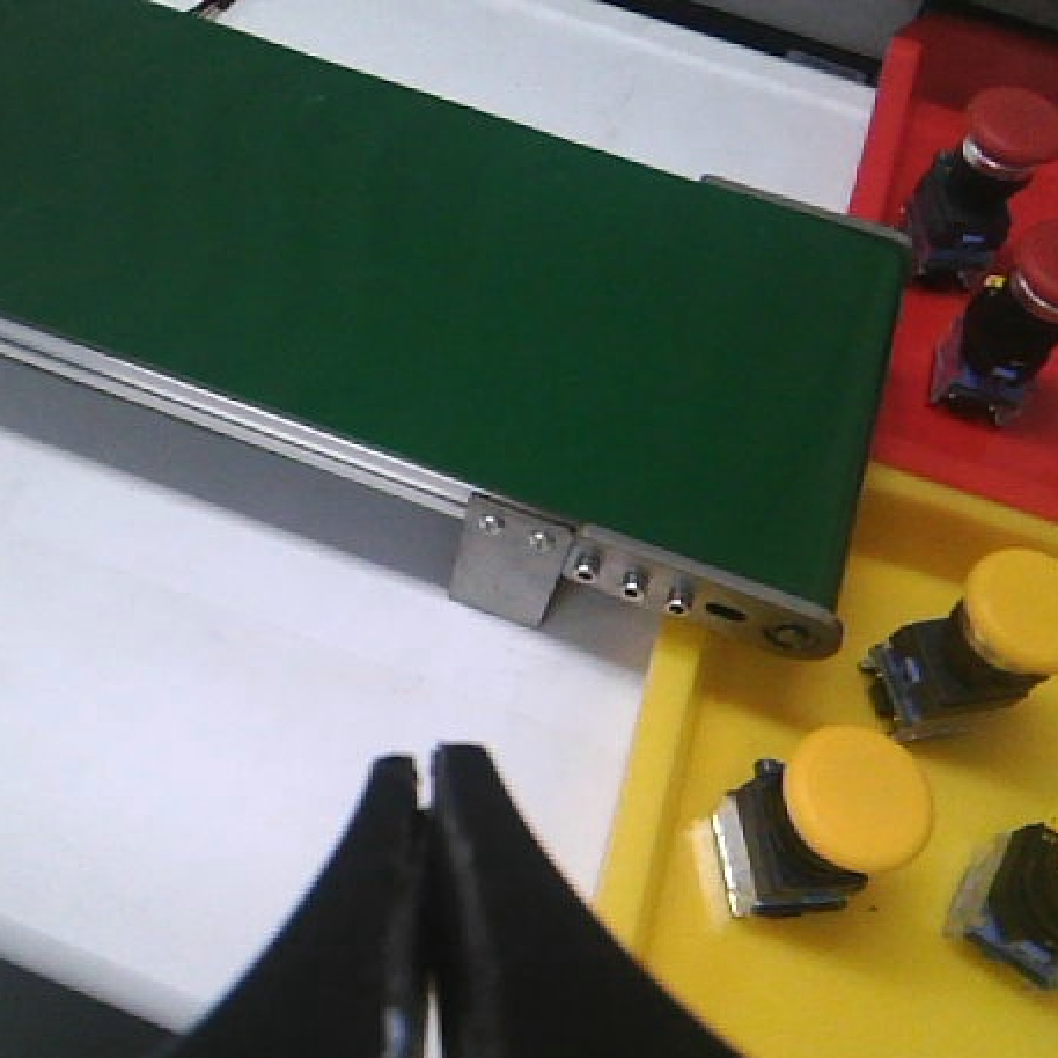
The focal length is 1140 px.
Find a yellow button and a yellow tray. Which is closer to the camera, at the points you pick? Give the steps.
Yellow button: at (855, 792), depth ~ 29.3 cm
Yellow tray: at (876, 1012), depth ~ 33.8 cm
Depths: 29.3 < 33.8
Closer to the camera: yellow button
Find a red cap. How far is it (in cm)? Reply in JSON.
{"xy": [1015, 126], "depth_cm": 41.9}
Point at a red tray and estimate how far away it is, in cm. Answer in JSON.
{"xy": [1029, 464], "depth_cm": 43.8}
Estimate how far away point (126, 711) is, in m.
0.366
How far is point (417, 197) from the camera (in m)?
0.390
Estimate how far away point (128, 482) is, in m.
0.407
